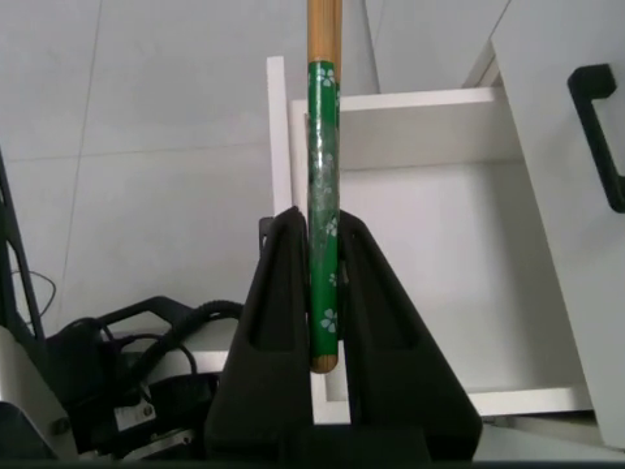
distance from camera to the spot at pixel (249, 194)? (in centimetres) Estimated at 95.6 cm.
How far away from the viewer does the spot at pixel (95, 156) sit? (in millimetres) Roughly 1010 mm from the viewpoint.
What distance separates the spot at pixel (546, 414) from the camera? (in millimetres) Around 408 mm.
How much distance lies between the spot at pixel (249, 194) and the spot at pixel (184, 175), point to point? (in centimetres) Roughly 16.8 cm.
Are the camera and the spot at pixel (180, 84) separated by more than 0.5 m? yes
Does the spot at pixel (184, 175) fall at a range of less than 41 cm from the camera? no
